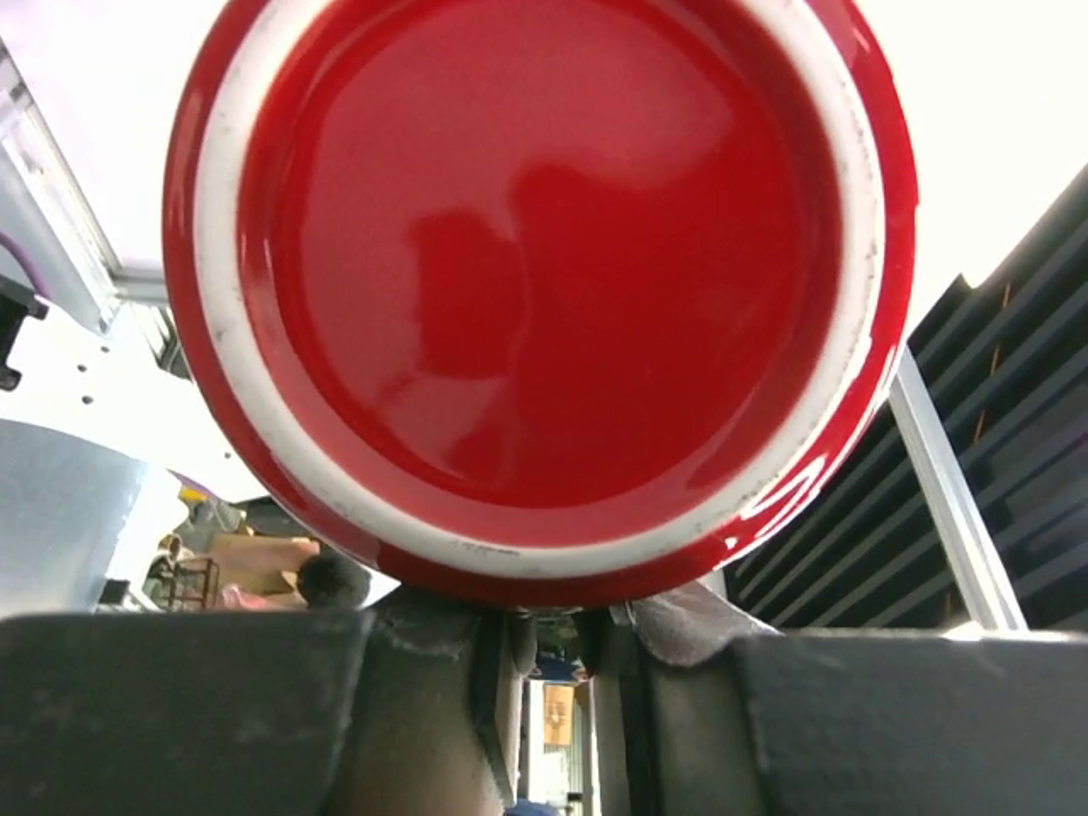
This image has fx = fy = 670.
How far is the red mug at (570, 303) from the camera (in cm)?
8.9
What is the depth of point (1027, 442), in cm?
194.9
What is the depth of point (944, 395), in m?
2.24
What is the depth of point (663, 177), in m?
0.09
